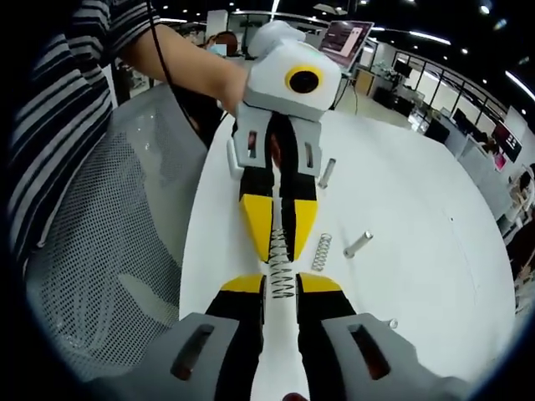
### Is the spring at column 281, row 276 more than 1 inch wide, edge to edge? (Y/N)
N

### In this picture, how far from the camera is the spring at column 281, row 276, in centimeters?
roughly 12.0 centimeters

